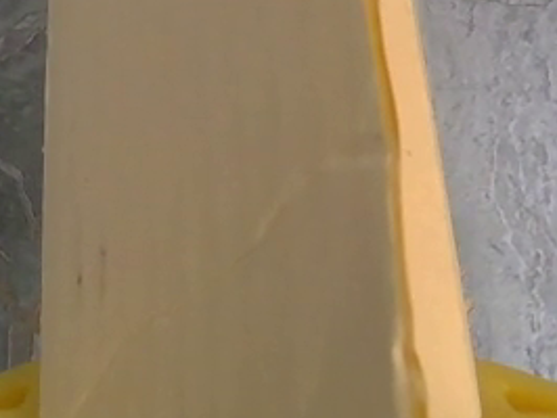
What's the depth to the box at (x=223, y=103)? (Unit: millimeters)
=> 77 millimeters
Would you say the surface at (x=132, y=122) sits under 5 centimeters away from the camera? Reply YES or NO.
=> NO
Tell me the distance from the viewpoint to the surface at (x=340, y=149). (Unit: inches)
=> 3.0 inches
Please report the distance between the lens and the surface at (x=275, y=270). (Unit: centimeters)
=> 7.3 centimeters
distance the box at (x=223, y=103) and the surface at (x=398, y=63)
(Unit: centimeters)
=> 1.8 centimeters
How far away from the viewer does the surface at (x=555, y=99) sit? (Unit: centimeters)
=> 20.3 centimeters
